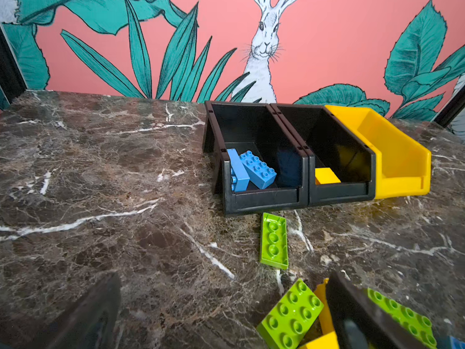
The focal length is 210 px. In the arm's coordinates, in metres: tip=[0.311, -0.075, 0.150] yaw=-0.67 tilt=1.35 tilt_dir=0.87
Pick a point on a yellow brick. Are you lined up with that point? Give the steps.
Yellow brick: at (325, 176)
Going straight down, the gripper lands: below the picture
Offset right in the picture ≈ 0.187 m
Offset up in the picture ≈ 0.202 m
Picture right, in the arm's axes = (cos(yaw), sin(yaw)) = (cos(-0.67), sin(-0.67)) = (0.784, -0.621)
Picture up, in the arm's axes = (-sin(yaw), cos(yaw)) = (0.621, 0.784)
Move = offset right × picture right + offset up × picture up = 0.187 × (0.784, -0.621) + 0.202 × (0.621, 0.784) = (0.272, 0.042) m
Goal = tip + move = (0.311, -0.075) + (0.272, 0.042) = (0.583, -0.033) m
Distance to move = √(0.272² + 0.042²) = 0.275 m
Lined up (within 0.02 m)? 0.275 ≥ 0.02, so no
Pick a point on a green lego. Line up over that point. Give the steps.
Green lego: at (286, 323)
Going straight down, the gripper lands: below the picture
Offset right in the picture ≈ 0.083 m
Offset up in the picture ≈ 0.021 m
Picture right, in the arm's axes = (cos(yaw), sin(yaw)) = (cos(-0.67), sin(-0.67)) = (0.784, -0.621)
Picture up, in the arm's axes = (-sin(yaw), cos(yaw)) = (0.621, 0.784)
Move = offset right × picture right + offset up × picture up = 0.083 × (0.784, -0.621) + 0.021 × (0.621, 0.784) = (0.078, -0.035) m
Goal = tip + move = (0.311, -0.075) + (0.078, -0.035) = (0.389, -0.110) m
Distance to move = √(0.078² + (-0.035)²) = 0.085 m
Already lined up (within 0.02 m)? 0.085 ≥ 0.02, so no
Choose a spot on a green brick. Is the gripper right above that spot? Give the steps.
Green brick: at (415, 322)
Going straight down, the gripper lands: below the picture
Offset right in the picture ≈ 0.231 m
Offset up in the picture ≈ 0.030 m
Picture right, in the arm's axes = (cos(yaw), sin(yaw)) = (cos(-0.67), sin(-0.67)) = (0.784, -0.621)
Picture up, in the arm's axes = (-sin(yaw), cos(yaw)) = (0.621, 0.784)
Move = offset right × picture right + offset up × picture up = 0.231 × (0.784, -0.621) + 0.030 × (0.621, 0.784) = (0.200, -0.120) m
Goal = tip + move = (0.311, -0.075) + (0.200, -0.120) = (0.511, -0.195) m
Distance to move = √(0.200² + (-0.120)²) = 0.233 m
Lined up (within 0.02 m)? 0.233 ≥ 0.02, so no
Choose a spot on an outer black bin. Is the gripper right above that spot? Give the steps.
Outer black bin: at (244, 127)
Going straight down, the gripper lands: below the picture
Offset right in the picture ≈ 0.064 m
Offset up in the picture ≈ 0.306 m
Picture right, in the arm's axes = (cos(yaw), sin(yaw)) = (cos(-0.67), sin(-0.67)) = (0.784, -0.621)
Picture up, in the arm's axes = (-sin(yaw), cos(yaw)) = (0.621, 0.784)
Move = offset right × picture right + offset up × picture up = 0.064 × (0.784, -0.621) + 0.306 × (0.621, 0.784) = (0.240, 0.200) m
Goal = tip + move = (0.311, -0.075) + (0.240, 0.200) = (0.551, 0.125) m
Distance to move = √(0.240² + 0.200²) = 0.312 m
Lined up (within 0.02 m)? 0.312 ≥ 0.02, so no
